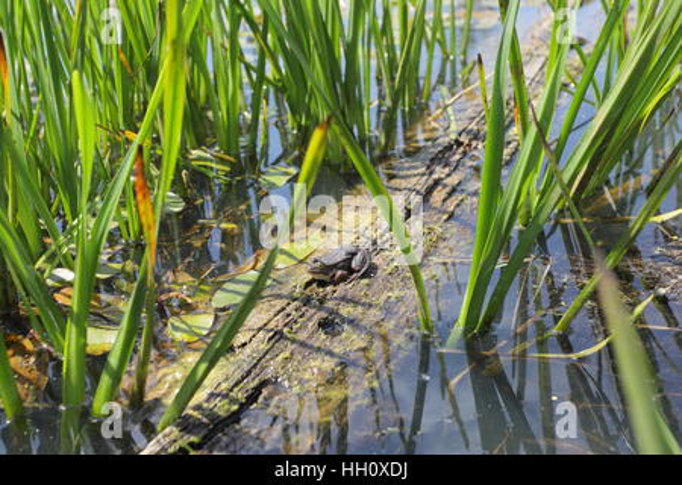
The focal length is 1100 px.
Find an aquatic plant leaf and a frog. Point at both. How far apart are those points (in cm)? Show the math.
Aquatic plant leaf: at (146, 208), depth ≈ 99.9 cm
Frog: at (341, 264), depth ≈ 134.4 cm
Difference in the image plane ≈ 18.7 cm
Depth difference = 134.4 - 99.9 = 34.5 cm
Straight-line distance = sqrt(difference in the image plane^2 + depth difference^2) = sqrt(18.7^2 + 34.5^2) = 39.2 cm
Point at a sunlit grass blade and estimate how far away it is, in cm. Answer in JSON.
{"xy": [252, 293], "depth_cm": 101.7}
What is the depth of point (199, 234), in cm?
152.2
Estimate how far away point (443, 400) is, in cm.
113.3
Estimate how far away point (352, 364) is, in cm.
119.2
